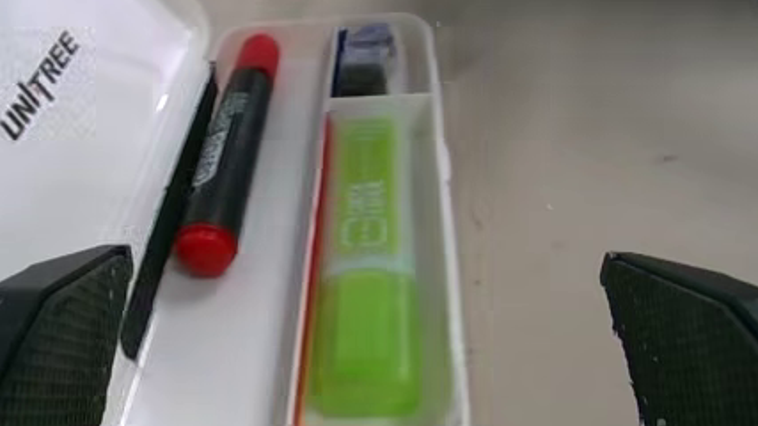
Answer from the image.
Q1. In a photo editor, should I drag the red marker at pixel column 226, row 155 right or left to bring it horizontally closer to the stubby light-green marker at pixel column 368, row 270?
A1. Right.

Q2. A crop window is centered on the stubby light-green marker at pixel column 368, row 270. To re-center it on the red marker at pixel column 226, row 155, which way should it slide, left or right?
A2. Left.

